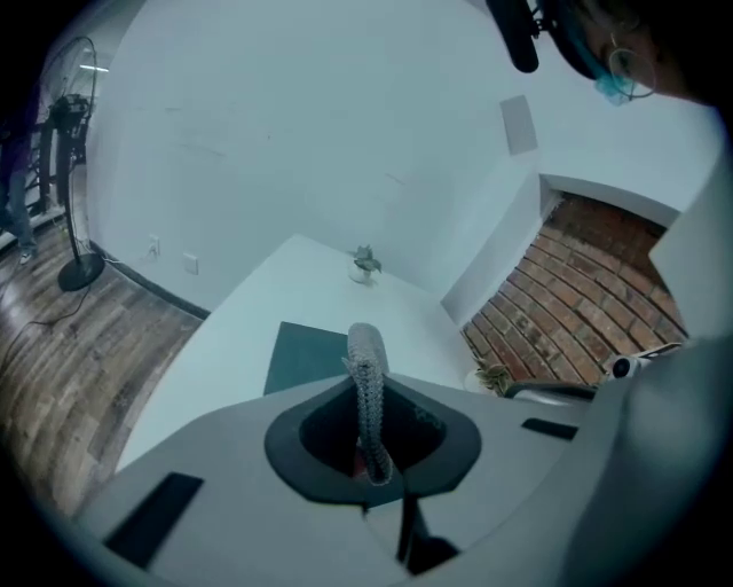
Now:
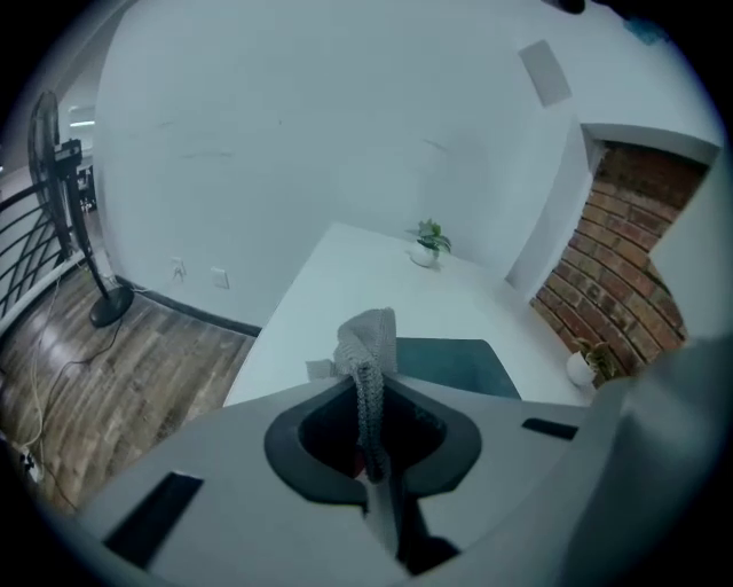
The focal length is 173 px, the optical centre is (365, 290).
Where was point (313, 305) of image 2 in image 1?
[254, 297]
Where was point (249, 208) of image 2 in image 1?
[227, 205]
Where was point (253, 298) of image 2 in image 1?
[217, 287]
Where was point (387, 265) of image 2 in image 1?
[323, 277]
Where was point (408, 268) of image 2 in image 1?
[340, 282]
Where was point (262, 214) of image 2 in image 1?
[238, 214]
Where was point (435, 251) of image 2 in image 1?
[367, 272]
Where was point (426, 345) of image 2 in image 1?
[317, 333]
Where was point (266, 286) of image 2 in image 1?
[231, 277]
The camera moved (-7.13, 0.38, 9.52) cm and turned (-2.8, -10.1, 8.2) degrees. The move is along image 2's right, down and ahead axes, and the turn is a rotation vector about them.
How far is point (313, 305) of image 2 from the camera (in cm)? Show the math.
Same point in image 1: (254, 297)
Lens distortion: too large to triangulate
Depth ≈ 17.3 cm
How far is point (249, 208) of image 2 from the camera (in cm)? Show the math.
Same point in image 1: (227, 205)
Lens distortion: too large to triangulate
Depth ≈ 51.0 cm
